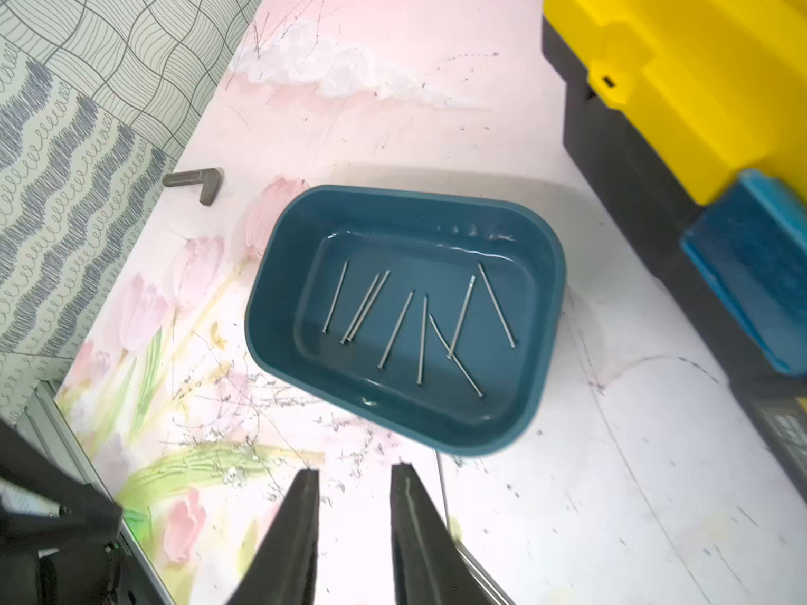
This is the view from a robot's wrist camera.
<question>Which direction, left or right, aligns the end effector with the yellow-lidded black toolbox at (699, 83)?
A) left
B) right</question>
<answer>B)</answer>
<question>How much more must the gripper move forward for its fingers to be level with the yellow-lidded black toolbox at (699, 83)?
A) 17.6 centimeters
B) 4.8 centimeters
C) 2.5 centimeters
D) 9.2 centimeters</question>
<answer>D)</answer>
